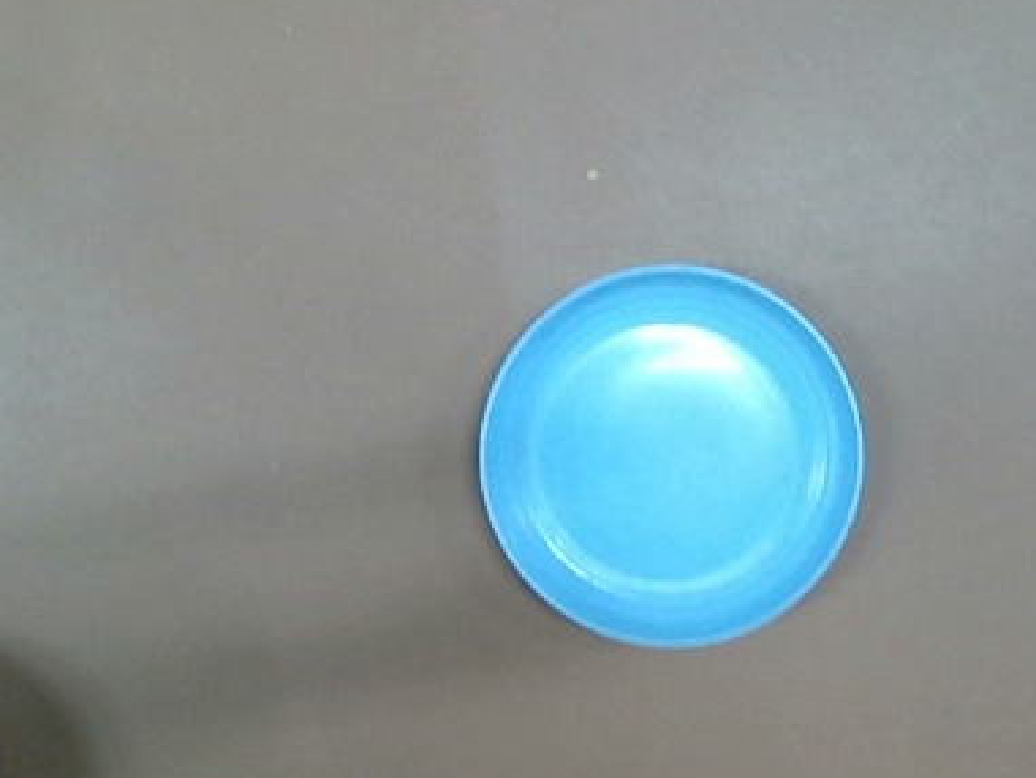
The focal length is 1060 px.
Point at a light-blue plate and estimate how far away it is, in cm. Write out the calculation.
Position in the image: (670, 433)
Opposite edges: (479, 457), (863, 457)
Size in pixels = 863 - 479 = 384 px
Physical size ~ 19.8 cm
Distance = focal length * physical size / size in pixels = 1060 * 19.8 / 384 = 54.7 cm
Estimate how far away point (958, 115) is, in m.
0.541
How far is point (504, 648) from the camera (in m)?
0.578
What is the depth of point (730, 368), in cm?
55.1
